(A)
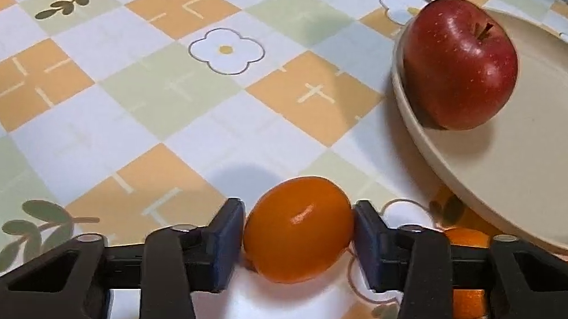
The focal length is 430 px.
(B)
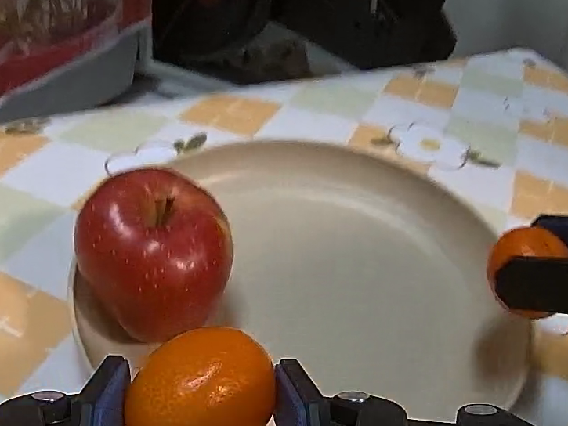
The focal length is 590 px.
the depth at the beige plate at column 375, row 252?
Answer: 0.278m
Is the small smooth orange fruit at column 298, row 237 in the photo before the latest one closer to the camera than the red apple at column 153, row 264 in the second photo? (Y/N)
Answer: Y
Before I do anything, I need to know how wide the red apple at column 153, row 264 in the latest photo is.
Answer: 0.064m
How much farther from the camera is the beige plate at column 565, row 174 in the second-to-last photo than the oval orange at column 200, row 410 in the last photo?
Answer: 0.086m
